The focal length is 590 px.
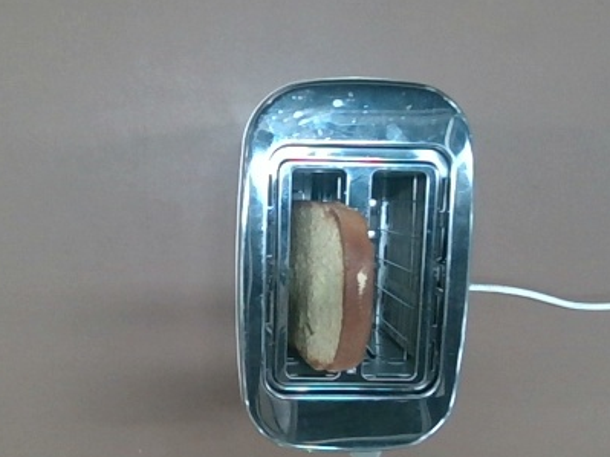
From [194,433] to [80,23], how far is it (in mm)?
404

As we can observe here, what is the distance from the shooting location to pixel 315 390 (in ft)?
1.290

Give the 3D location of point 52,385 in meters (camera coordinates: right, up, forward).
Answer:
(-0.250, -0.155, 0.554)

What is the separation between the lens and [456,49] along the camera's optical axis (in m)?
0.578

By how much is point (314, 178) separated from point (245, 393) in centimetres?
16.6

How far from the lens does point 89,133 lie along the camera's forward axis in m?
0.547

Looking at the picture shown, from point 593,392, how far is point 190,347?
41.0 centimetres

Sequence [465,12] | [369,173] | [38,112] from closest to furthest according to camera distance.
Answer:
[369,173] < [38,112] < [465,12]

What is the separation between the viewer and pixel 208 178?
1.838 ft

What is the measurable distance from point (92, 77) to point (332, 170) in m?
0.283

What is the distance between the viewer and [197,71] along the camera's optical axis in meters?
0.555

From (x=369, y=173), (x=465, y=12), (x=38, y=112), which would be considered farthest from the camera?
(x=465, y=12)

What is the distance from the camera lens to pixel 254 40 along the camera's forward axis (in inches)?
21.99

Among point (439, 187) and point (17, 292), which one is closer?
point (439, 187)

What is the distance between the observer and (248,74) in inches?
22.02

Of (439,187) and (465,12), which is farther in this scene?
(465,12)

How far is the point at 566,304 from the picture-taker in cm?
60.1

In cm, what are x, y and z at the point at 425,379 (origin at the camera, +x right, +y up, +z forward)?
(8.2, -10.4, 40.6)

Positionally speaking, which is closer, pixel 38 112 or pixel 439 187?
pixel 439 187

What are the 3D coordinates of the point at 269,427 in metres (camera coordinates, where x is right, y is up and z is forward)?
(-0.024, -0.135, 0.391)

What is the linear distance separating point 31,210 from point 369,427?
1.215ft

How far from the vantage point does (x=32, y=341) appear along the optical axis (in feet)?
1.806

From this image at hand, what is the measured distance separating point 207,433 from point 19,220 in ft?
0.908
